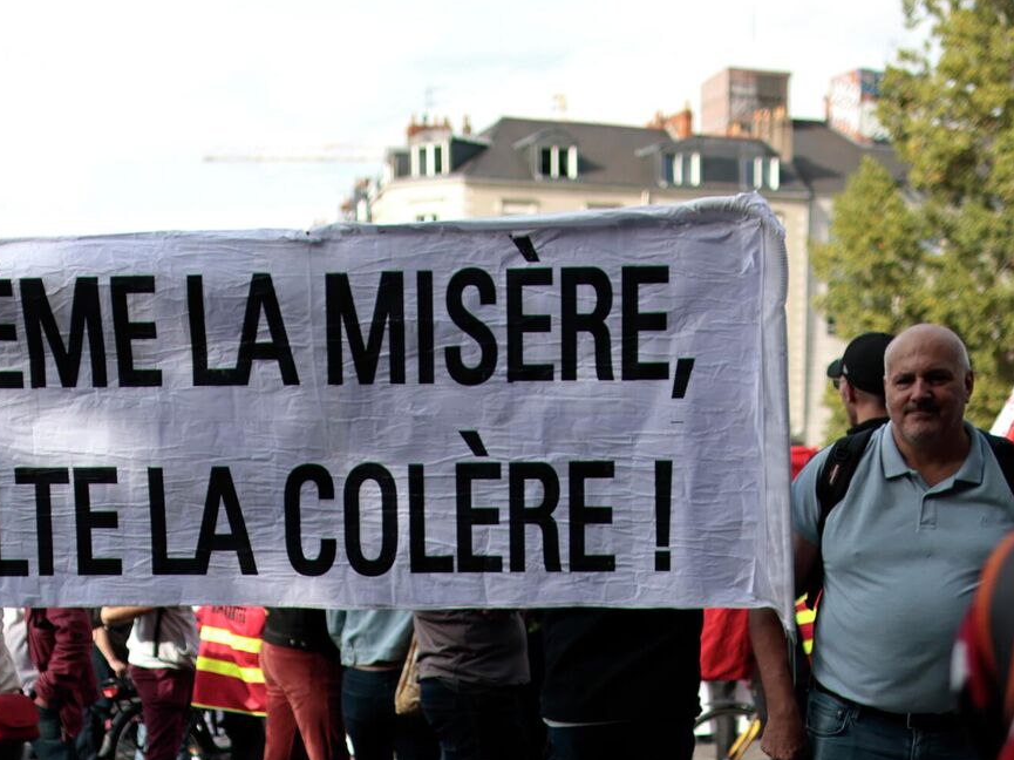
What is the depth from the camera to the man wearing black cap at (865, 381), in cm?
469.5
